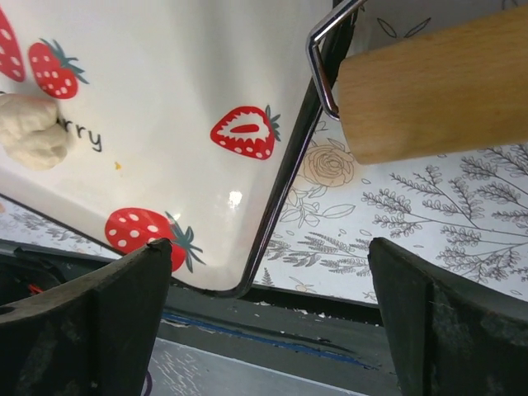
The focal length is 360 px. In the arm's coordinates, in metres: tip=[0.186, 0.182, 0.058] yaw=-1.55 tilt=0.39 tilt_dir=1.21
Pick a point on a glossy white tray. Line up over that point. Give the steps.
Glossy white tray: pixel (177, 91)
Spot straight below the gripper: (309, 170)
Gap right in the image ≈ -0.069 m
Gap up in the image ≈ 0.035 m
Image right, in the arm's axes = (cos(yaw), sin(yaw)) = (cos(-1.55), sin(-1.55)) = (0.021, -1.000)
Image up, in the arm's axes = (-sin(yaw), cos(yaw)) = (1.000, 0.021)
Move = gap right * image right + gap up * image up = -0.069 * (0.021, -1.000) + 0.035 * (1.000, 0.021) = (0.034, 0.070) m
Goal = tip + move = (0.186, 0.182) + (0.034, 0.070) = (0.220, 0.252) m
Length of the move = sqrt(0.034^2 + 0.070^2) = 0.078 m
Already lined up (within 0.02 m)? 0.078 >= 0.02, so no
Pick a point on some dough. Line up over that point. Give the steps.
Dough: pixel (29, 132)
Spot straight below the gripper: (309, 170)
Gap right in the image ≈ -0.163 m
Gap up in the image ≈ 0.006 m
Image right, in the arm's axes = (cos(yaw), sin(yaw)) = (cos(-1.55), sin(-1.55)) = (0.021, -1.000)
Image up, in the arm's axes = (-sin(yaw), cos(yaw)) = (1.000, 0.021)
Move = gap right * image right + gap up * image up = -0.163 * (0.021, -1.000) + 0.006 * (1.000, 0.021) = (0.003, 0.163) m
Goal = tip + move = (0.186, 0.182) + (0.003, 0.163) = (0.189, 0.345) m
Length of the move = sqrt(0.003^2 + 0.163^2) = 0.163 m
Already lined up (within 0.02 m)? 0.163 >= 0.02, so no
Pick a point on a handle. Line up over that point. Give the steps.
Handle: pixel (506, 80)
Spot straight below the gripper: (309, 170)
Gap right in the image ≈ 0.064 m
Gap up in the image ≈ 0.073 m
Image right, in the arm's axes = (cos(yaw), sin(yaw)) = (cos(-1.55), sin(-1.55)) = (0.021, -1.000)
Image up, in the arm's axes = (-sin(yaw), cos(yaw)) = (1.000, 0.021)
Move = gap right * image right + gap up * image up = 0.064 * (0.021, -1.000) + 0.073 * (1.000, 0.021) = (0.074, -0.062) m
Goal = tip + move = (0.186, 0.182) + (0.074, -0.062) = (0.260, 0.120) m
Length of the move = sqrt(0.074^2 + (-0.062)^2) = 0.097 m
Already lined up (within 0.02 m)? 0.097 >= 0.02, so no
